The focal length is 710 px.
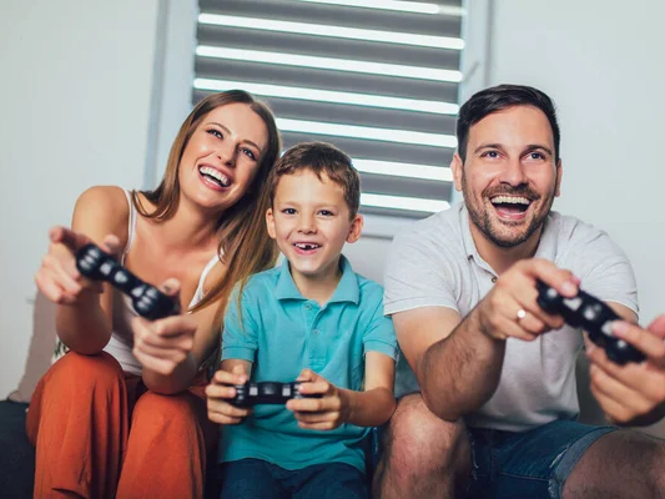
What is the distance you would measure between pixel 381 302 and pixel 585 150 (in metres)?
1.14

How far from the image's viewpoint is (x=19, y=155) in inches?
88.2

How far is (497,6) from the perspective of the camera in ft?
7.61

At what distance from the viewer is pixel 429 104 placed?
2406 mm

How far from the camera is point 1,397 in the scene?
224cm

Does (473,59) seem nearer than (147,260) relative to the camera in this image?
No

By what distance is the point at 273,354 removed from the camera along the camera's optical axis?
1.42 metres

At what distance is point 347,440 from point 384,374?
0.15 m

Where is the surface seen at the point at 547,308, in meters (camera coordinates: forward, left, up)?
(0.88, -0.27, -0.07)

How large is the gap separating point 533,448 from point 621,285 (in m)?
0.36

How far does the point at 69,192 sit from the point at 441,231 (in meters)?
1.28

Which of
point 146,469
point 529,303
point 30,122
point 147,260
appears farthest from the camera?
point 30,122

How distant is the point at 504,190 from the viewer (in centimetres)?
144

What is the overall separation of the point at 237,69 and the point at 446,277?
1.29 meters

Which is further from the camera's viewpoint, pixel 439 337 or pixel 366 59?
pixel 366 59

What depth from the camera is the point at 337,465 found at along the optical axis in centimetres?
133

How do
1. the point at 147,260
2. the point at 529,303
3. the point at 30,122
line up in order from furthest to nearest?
the point at 30,122, the point at 147,260, the point at 529,303

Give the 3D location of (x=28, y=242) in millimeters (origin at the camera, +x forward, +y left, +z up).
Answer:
(2232, 951, 21)

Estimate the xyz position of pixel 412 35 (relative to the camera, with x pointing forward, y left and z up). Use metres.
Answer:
(2.42, -0.27, 0.73)

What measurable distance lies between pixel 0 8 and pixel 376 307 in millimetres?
1661

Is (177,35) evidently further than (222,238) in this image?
Yes

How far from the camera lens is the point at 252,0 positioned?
2.40 m

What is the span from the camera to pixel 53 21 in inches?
89.5
